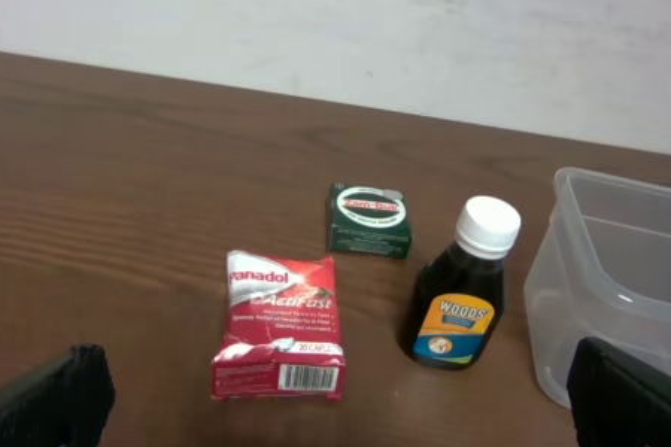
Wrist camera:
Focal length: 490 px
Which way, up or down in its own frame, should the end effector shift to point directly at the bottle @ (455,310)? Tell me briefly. It's down in the gripper's frame.
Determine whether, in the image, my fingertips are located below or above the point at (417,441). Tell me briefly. In the image, the fingertips are above the point at (417,441).
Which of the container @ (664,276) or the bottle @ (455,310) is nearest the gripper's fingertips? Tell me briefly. The bottle sits closer.
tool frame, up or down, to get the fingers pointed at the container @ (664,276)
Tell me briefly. Move the gripper down.
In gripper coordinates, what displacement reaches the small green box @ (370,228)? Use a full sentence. You'd move 31 millimetres to the right, 113 millimetres down and 248 millimetres forward.
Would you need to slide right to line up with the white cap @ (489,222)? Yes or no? Yes.
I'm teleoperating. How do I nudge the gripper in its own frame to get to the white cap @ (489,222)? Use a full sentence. Go 80 millimetres to the right, 46 millimetres down and 138 millimetres forward.
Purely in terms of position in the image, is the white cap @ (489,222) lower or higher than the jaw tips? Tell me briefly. In the image, the white cap @ (489,222) appears higher than the jaw tips.
